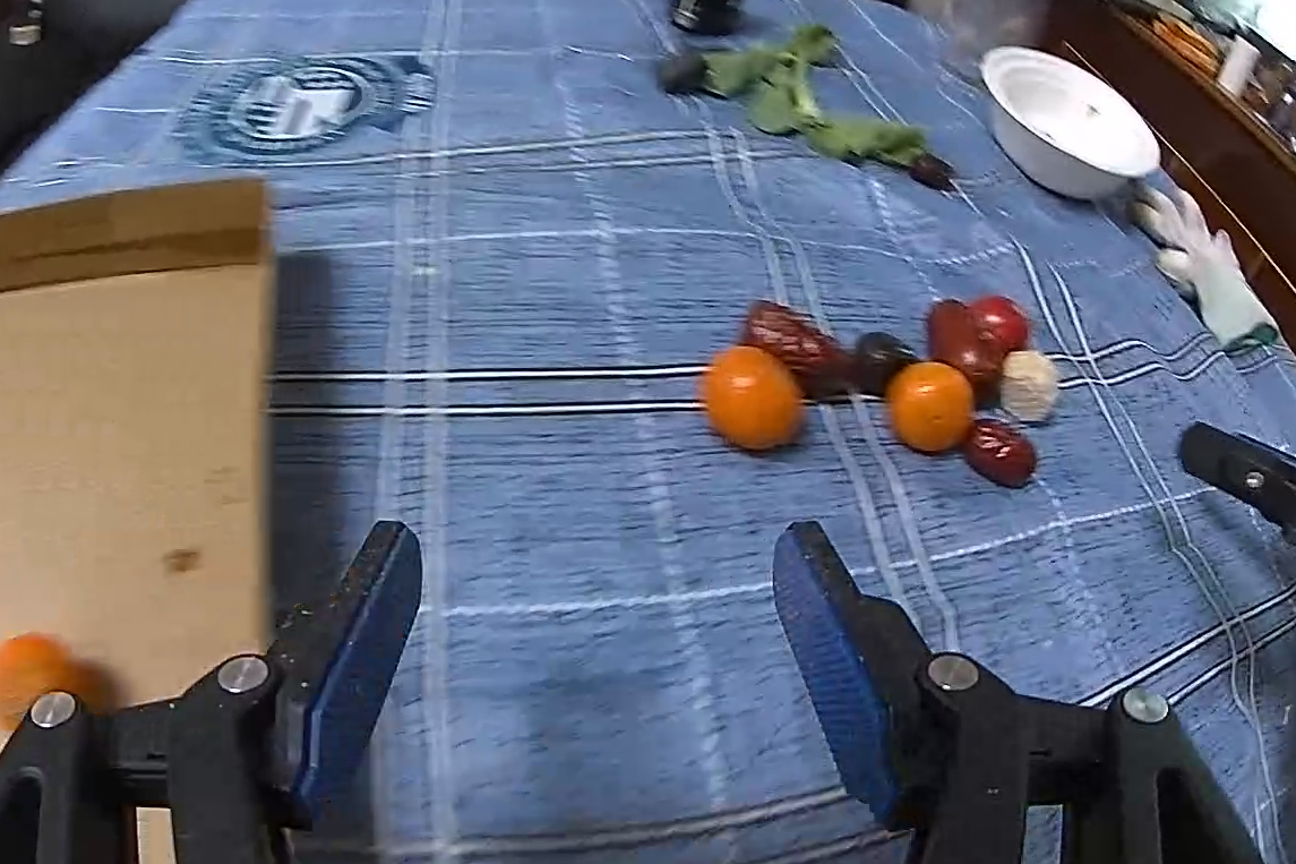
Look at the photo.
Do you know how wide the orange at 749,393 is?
about 0.04 metres

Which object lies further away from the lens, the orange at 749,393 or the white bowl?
the white bowl

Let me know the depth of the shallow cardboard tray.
about 0.18 metres

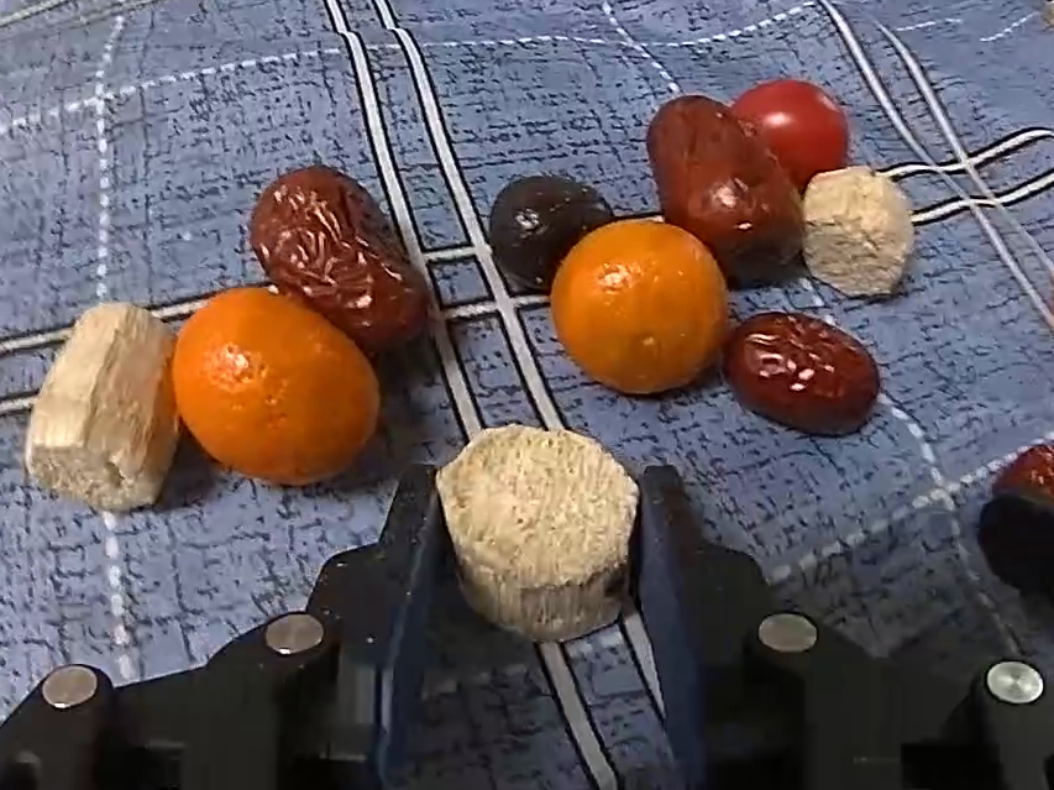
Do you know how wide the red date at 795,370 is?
about 0.02 metres

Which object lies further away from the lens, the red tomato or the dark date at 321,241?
the red tomato

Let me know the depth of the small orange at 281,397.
about 0.11 metres

